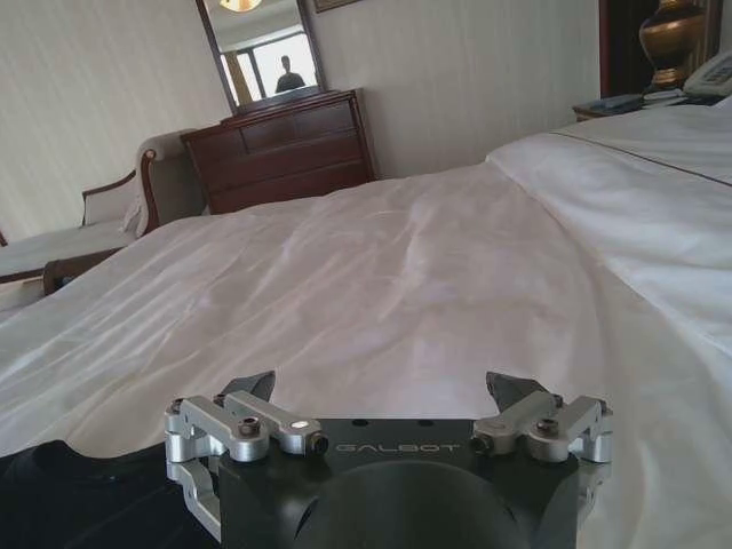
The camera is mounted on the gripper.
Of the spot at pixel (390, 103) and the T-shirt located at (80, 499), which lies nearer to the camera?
The T-shirt located at (80, 499).
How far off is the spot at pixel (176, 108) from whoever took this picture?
Approx. 10.6 ft.
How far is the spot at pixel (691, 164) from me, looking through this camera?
Approx. 2.1 ft.
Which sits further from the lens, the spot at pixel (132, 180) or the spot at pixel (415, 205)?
The spot at pixel (132, 180).
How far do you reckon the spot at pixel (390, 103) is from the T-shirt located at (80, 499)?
Approx. 10.1 ft.
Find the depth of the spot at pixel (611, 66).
Approx. 9.1 ft.
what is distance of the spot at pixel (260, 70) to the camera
Approx. 10.0 ft.
